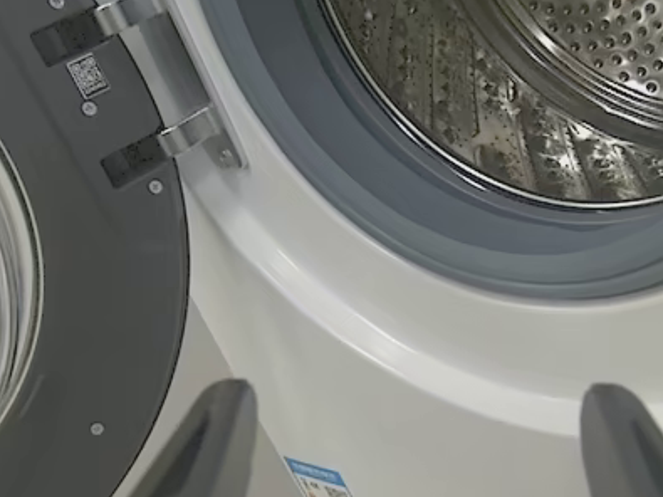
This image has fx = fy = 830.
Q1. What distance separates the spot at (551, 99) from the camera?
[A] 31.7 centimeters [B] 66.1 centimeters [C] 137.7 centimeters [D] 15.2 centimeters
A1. [B] 66.1 centimeters

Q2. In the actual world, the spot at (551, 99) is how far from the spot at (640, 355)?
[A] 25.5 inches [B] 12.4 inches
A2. [B] 12.4 inches

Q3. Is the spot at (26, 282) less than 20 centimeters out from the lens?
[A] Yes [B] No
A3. [B] No

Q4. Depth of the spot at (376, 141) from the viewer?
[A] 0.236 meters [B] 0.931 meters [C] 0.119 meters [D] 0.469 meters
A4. [D] 0.469 meters

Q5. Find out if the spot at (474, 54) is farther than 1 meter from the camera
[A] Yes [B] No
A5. [B] No

